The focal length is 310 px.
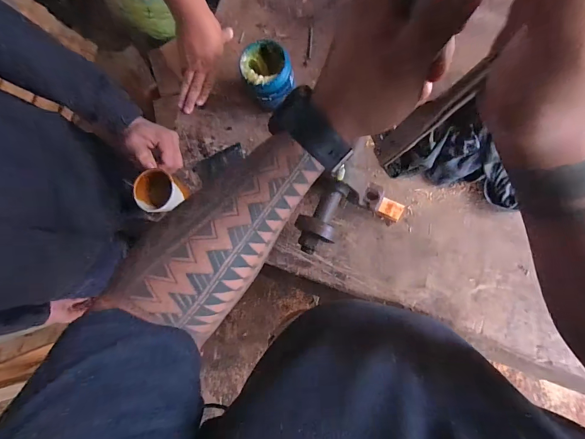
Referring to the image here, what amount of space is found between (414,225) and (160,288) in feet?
1.52

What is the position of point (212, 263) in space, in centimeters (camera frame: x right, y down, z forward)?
(-6.3, 3.5, 24.9)

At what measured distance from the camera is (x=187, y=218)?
0.25 meters

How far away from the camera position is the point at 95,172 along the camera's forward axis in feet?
1.91

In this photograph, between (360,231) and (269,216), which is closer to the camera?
(269,216)

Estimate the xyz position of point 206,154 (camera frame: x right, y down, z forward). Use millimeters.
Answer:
(-174, -131, 643)

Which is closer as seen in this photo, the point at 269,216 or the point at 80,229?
the point at 269,216

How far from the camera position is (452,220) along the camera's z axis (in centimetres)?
55.8

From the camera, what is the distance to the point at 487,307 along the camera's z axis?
53.5 centimetres

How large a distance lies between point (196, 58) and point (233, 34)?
0.386ft

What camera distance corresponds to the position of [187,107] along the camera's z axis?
0.65 m

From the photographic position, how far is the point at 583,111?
130 millimetres

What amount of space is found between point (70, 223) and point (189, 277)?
16.01 inches

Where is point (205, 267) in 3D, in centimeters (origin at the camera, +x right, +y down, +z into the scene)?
(-6.8, 3.7, 24.8)

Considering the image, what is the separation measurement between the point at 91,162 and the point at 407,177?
1.910 ft

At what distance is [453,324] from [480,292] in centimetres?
7.4

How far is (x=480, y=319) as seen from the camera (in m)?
0.54

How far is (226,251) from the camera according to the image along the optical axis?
0.824 ft

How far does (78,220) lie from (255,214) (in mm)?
447

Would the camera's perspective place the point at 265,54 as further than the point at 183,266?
Yes

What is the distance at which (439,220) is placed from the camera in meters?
0.56
